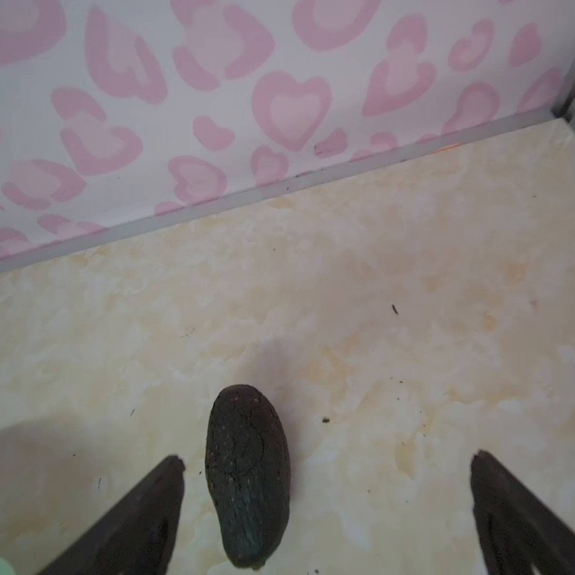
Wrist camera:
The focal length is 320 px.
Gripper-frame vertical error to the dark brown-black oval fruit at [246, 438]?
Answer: 2.9 inches down
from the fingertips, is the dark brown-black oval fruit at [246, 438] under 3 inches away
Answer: no
